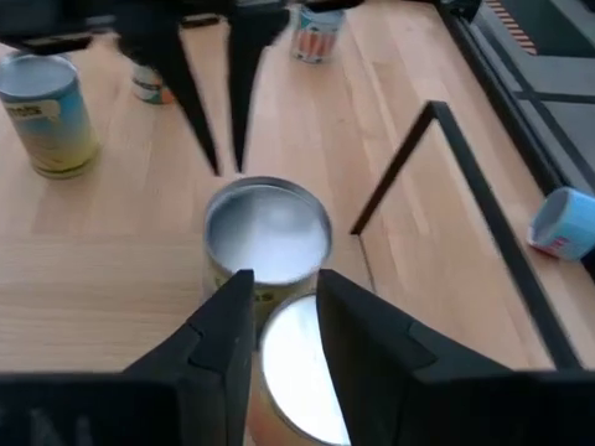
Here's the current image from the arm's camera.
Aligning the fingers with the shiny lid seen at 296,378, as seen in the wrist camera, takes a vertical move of 6 cm down.
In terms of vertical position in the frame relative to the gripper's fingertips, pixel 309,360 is further down.
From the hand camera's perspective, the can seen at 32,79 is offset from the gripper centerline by 5 cm up.
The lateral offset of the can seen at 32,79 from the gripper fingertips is 19 cm to the left.
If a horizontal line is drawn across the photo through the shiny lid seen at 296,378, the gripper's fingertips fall above it.
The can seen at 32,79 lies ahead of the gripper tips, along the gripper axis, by 25 cm.
